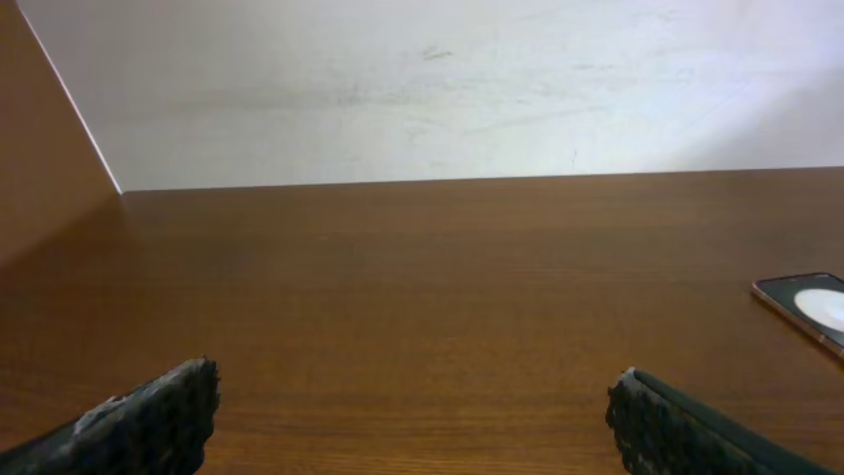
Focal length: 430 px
Prompt: Please say if the black phone at [805, 297] is on the left or right of the tool. Reply in plain English.
Response: The black phone at [805, 297] lies to the gripper's right.

Prompt: Is the gripper going to be short of the black phone at [805, 297] even after moving 0.4m in the direction it points? (yes/no)
Response: No.

